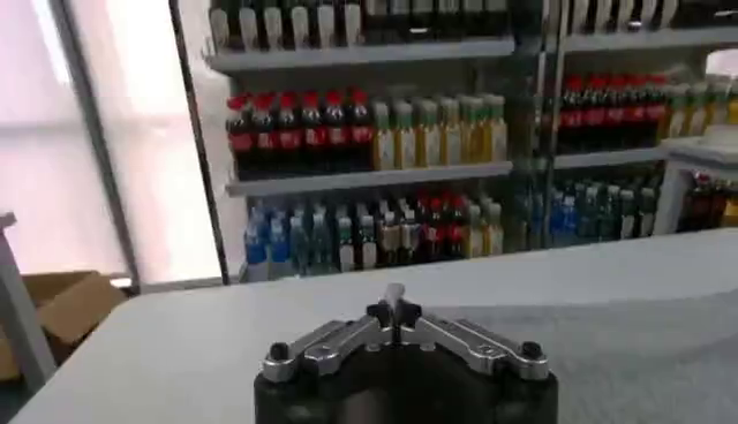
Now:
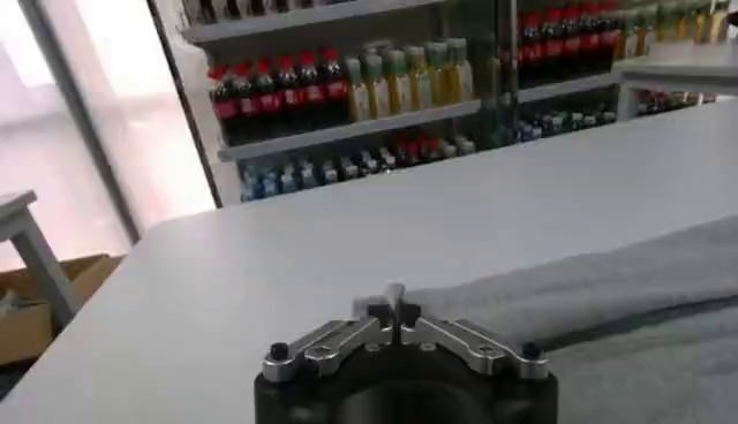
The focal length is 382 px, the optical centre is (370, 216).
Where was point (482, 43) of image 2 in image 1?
[520, 103]
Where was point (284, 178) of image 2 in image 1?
[293, 220]
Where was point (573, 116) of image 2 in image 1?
[609, 189]
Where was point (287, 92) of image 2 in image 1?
[308, 131]
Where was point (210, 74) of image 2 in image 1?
[229, 103]
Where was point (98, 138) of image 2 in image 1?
[106, 154]
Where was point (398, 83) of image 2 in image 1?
[427, 134]
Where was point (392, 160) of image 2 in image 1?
[411, 215]
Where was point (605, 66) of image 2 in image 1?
[648, 141]
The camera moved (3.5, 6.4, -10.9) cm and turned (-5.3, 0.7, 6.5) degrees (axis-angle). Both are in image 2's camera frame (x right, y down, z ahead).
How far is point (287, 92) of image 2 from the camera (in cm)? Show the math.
Same point in image 1: (308, 131)
Lens distortion: small
With the camera's turn undone = (308, 131) rotated by (5.3, -0.7, -6.5) degrees = (290, 101)
Shift in y = 101 - 92 = 9 px, too small to triangulate
Depth by eye: about 120.8 cm
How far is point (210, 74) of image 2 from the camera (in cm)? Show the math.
Same point in image 1: (229, 103)
Lens distortion: small
With the camera's turn undone = (229, 103) rotated by (5.3, -0.7, -6.5) degrees = (205, 81)
Shift in y = 81 - 74 = 7 px, too small to triangulate
Depth by eye: about 116.6 cm
